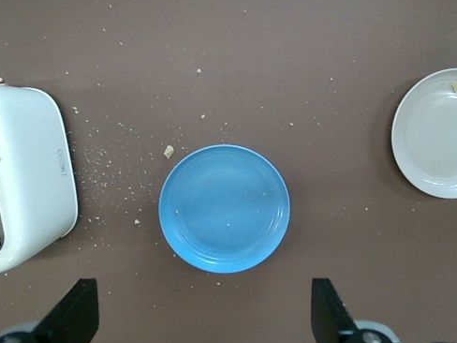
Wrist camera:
Query: A puck slides from the toaster horizontally toward the right border of the image. Will it go over the image's central vertical line?
Result: Yes.
Query: Suppose the right side of the image were blacked out. Would the toaster be hidden?
Result: No.
